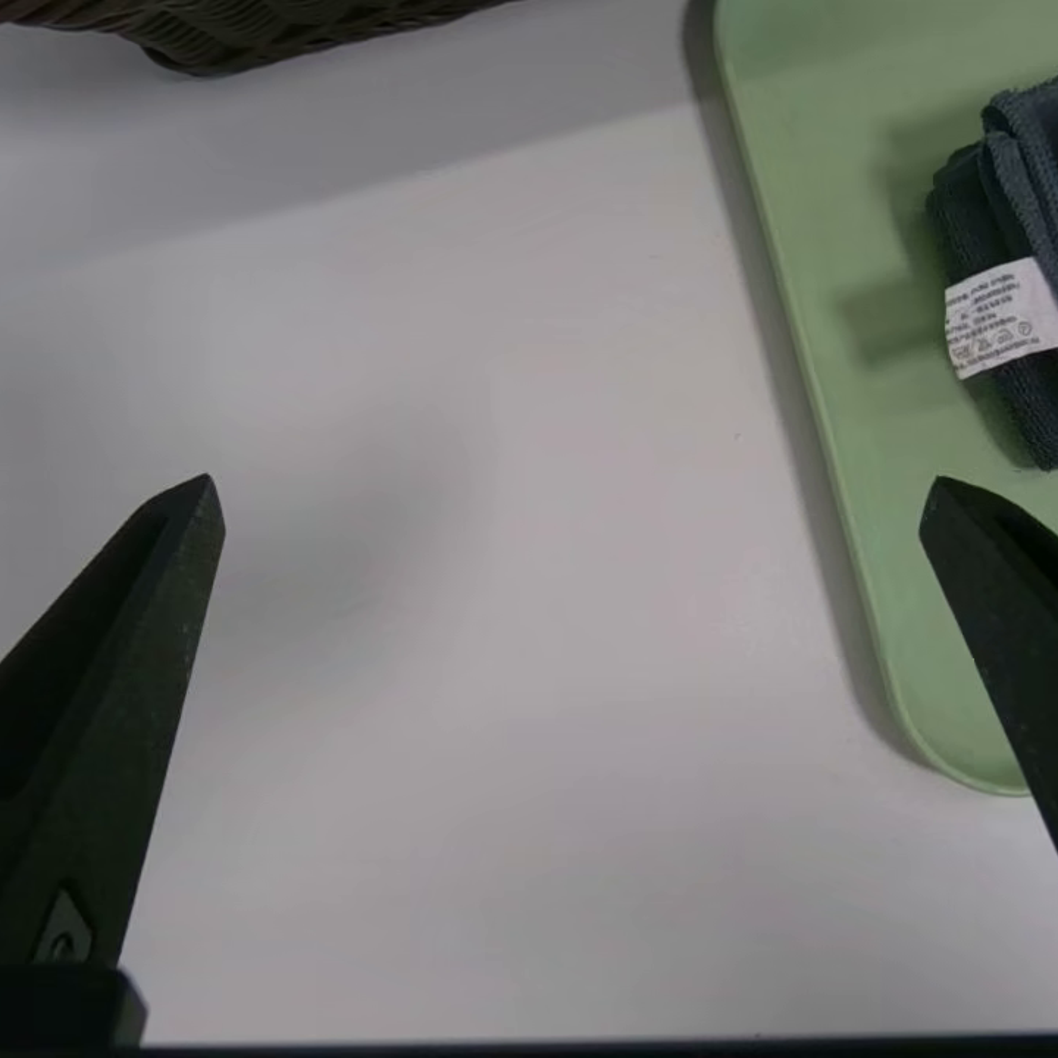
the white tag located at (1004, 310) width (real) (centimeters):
3.0
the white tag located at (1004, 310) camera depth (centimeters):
25.0
